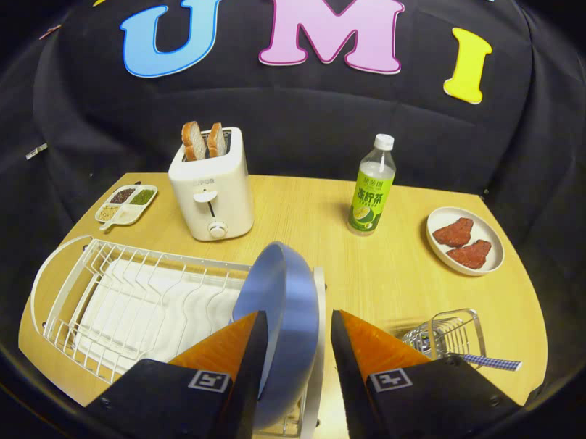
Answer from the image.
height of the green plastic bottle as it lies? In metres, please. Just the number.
0.201
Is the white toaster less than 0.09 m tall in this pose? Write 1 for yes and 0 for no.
0
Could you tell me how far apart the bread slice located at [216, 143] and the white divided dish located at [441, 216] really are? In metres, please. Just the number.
0.479
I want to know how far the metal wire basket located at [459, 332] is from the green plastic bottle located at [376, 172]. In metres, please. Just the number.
0.322
